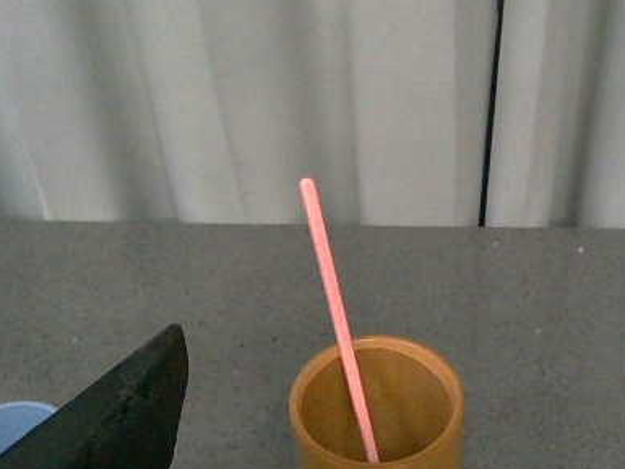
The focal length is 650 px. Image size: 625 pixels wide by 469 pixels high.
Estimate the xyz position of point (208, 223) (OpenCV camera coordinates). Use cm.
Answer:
(-10.7, -1.3, 69.4)

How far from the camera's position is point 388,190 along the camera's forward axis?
647 mm

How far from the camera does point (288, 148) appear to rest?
0.646m

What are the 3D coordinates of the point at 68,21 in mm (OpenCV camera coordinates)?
(-220, -194, 604)

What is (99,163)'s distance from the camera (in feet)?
2.251

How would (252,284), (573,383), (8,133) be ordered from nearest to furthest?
(573,383), (252,284), (8,133)

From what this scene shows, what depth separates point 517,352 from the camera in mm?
496

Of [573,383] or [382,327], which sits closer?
[573,383]

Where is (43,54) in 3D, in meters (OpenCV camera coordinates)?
(-0.247, -0.167, 0.618)

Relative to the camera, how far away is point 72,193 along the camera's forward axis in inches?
27.91

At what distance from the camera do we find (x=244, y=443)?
17.76 inches

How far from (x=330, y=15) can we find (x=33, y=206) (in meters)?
0.399

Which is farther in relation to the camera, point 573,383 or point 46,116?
point 46,116

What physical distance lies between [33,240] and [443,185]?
420mm

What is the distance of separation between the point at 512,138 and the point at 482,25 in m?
0.111

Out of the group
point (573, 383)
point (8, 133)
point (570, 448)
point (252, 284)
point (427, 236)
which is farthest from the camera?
point (8, 133)

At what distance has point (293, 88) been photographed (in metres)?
0.613

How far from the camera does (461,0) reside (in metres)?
0.525

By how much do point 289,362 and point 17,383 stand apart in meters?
0.207

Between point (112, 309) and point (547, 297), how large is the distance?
0.379 meters

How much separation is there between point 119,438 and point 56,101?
0.626 metres

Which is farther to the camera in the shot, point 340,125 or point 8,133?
point 8,133

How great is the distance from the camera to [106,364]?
53.1 centimetres
